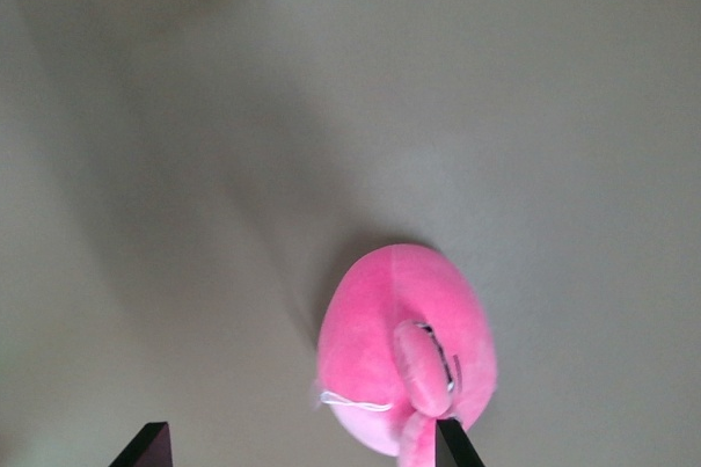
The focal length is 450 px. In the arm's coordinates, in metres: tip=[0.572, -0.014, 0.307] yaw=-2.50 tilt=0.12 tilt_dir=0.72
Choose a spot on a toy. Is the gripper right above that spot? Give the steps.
Toy: pixel (407, 351)
Where the gripper would land: (347, 306)
Error right in the picture ~ 0.044 m
Error up in the picture ~ -0.014 m
Picture right, in the arm's axes = (cos(yaw), sin(yaw)) = (cos(-2.50), sin(-2.50)) = (-0.801, -0.598)
Picture up, in the arm's axes = (-sin(yaw), cos(yaw)) = (0.598, -0.801)
Move = error right * picture right + error up * picture up = 0.044 * (-0.801, -0.598) + (-0.014) * (0.598, -0.801) = (-0.044, -0.015) m
Target = tip + move = (0.572, -0.014) + (-0.044, -0.015) = (0.528, -0.029) m
Distance to move = sqrt((-0.044)**2 + (-0.015)**2) = 0.046 m
Lined up (within 0.02 m)? 0.046 >= 0.02, so no
